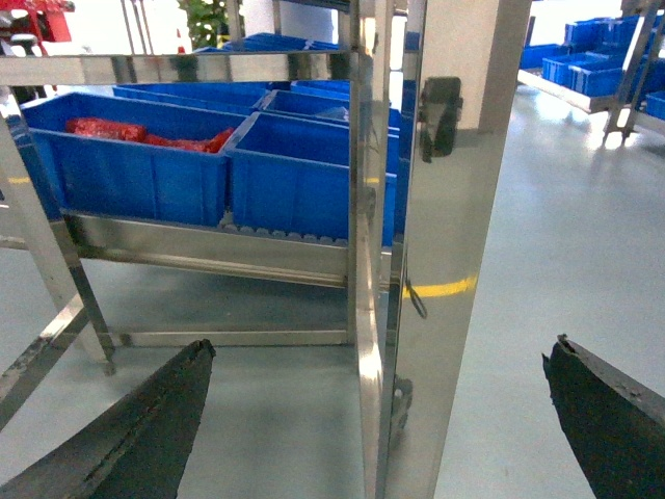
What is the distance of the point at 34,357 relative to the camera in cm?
72.3

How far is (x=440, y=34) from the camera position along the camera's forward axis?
0.482 ft

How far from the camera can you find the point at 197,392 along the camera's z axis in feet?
0.313

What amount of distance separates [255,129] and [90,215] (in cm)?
42.7

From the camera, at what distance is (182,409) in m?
0.088

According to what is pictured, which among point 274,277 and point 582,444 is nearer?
point 582,444

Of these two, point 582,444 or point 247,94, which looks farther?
point 247,94

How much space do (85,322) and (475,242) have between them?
87.0 centimetres

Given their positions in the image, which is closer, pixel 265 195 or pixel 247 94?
pixel 265 195

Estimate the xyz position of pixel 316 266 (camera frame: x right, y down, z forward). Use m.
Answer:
(-0.053, 0.019, 0.935)

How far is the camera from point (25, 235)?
810mm

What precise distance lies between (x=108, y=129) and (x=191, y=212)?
0.396m

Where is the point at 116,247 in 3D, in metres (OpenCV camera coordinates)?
(-0.487, -0.022, 0.908)

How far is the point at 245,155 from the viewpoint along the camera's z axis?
843 millimetres

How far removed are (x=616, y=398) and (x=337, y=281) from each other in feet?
2.896

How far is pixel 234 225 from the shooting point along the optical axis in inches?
37.17

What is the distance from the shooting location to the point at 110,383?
3.061ft

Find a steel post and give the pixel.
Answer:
(442, 261)
